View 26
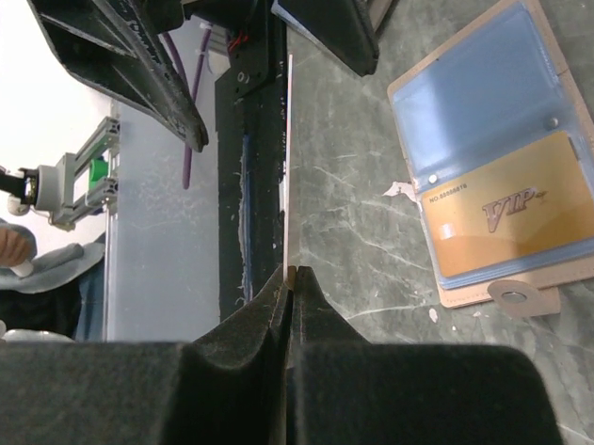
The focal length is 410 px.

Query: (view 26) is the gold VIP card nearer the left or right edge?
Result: right
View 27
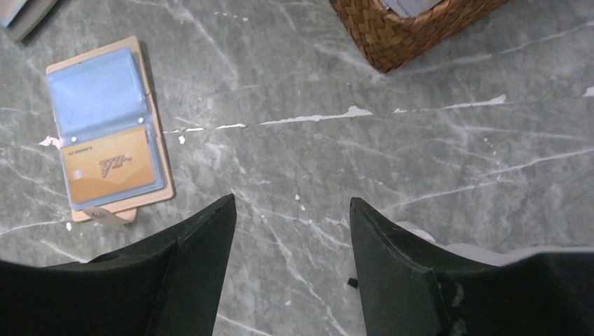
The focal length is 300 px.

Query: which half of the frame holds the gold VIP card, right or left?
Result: left
